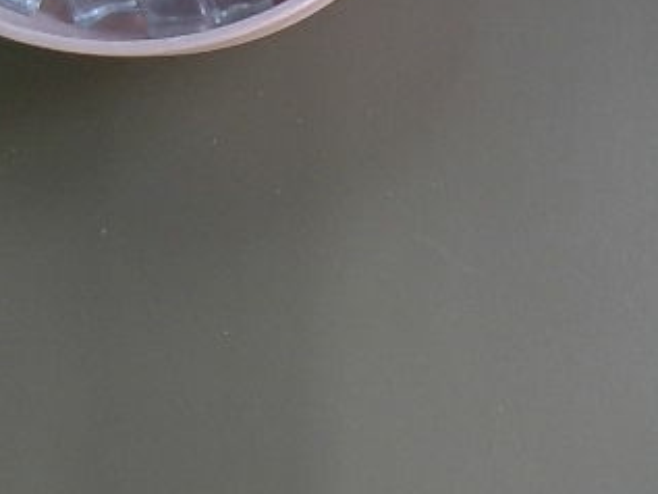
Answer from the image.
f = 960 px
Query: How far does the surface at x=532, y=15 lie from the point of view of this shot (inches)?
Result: I'd estimate 14 in.
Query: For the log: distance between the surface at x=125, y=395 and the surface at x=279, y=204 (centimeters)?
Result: It's about 9 cm.
